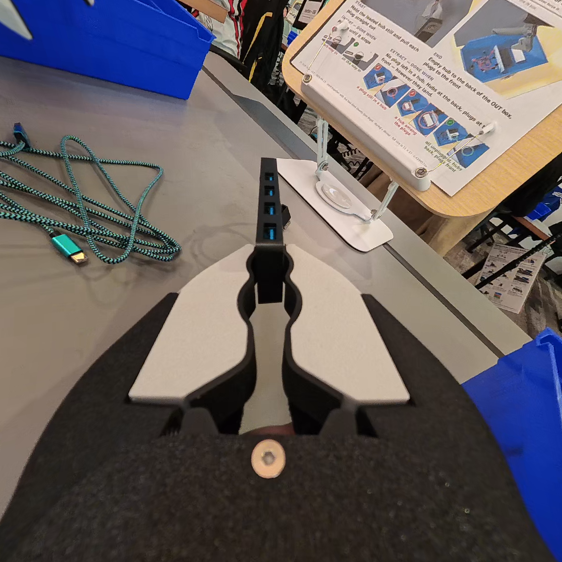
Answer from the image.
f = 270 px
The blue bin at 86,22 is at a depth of 29.4 cm.
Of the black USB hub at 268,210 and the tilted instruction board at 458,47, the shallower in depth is the black USB hub.
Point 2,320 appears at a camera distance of 14.5 cm.
